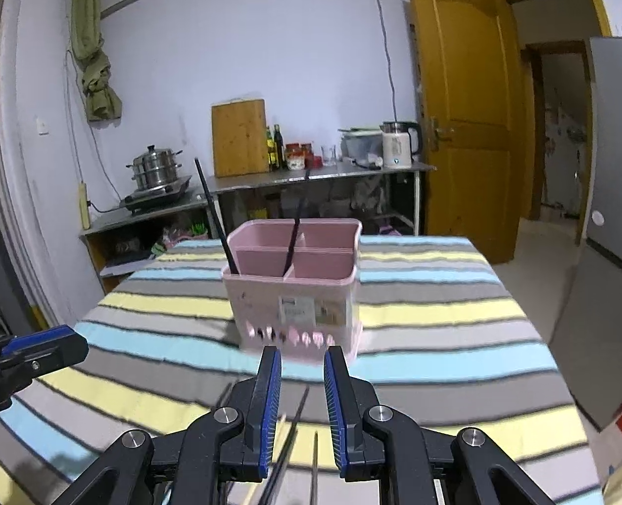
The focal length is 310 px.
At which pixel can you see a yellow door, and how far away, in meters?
(460, 111), 1.449 meters

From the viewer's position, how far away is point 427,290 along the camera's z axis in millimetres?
441

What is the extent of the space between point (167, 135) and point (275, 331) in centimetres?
168.2

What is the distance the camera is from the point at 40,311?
1000 mm

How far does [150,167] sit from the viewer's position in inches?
52.45

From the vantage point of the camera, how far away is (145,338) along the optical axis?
1.276 ft

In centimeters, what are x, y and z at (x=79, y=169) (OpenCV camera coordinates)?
(-121.4, -47.9, 123.5)

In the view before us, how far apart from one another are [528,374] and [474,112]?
5.556ft

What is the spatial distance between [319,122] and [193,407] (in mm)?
1713

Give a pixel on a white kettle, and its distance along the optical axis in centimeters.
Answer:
(399, 146), 138.0 centimeters

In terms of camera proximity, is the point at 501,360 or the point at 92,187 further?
the point at 92,187

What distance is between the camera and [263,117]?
158.7 cm

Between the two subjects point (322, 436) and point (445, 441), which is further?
point (322, 436)

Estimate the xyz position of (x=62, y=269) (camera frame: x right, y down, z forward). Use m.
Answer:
(-1.143, 0.046, 1.059)

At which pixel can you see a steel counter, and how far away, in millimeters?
[317,176], 1372 millimeters

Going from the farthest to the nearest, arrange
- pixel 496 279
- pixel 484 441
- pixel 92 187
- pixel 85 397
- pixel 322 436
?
pixel 92 187
pixel 496 279
pixel 85 397
pixel 322 436
pixel 484 441

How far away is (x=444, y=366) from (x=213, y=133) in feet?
5.589

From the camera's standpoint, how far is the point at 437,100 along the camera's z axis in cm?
141.5

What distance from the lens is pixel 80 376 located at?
1.033 ft

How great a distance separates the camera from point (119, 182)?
5.230ft
